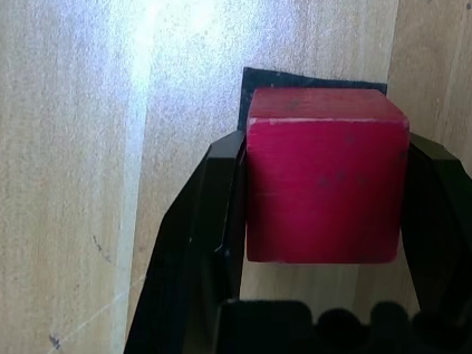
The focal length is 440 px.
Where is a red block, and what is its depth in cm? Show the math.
Position in the image: (321, 188)
Edge pixels: (247, 175), (404, 176)
Apparent size = √((404 − 247)² + (176 − 175)²) = 157 px
Physical size ≈ 3.7 cm
Distance = focal length × physical size / apparent size = 440 × 3.7 / 157 = 10.4 cm
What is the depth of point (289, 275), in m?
0.141
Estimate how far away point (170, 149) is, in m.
0.138
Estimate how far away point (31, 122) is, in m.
0.137
